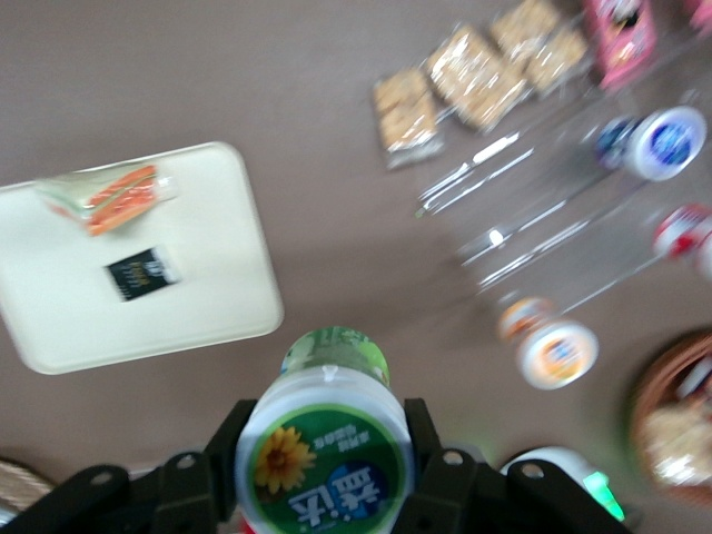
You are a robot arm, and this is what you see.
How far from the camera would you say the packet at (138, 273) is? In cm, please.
About 57 centimeters from the camera.
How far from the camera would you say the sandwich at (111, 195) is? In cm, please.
About 49 centimeters from the camera.
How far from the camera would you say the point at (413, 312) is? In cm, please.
About 60 centimeters from the camera.
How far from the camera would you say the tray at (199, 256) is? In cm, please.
About 58 centimeters from the camera.
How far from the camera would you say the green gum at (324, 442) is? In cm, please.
About 12 centimeters from the camera.
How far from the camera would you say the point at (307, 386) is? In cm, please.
About 12 centimeters from the camera.
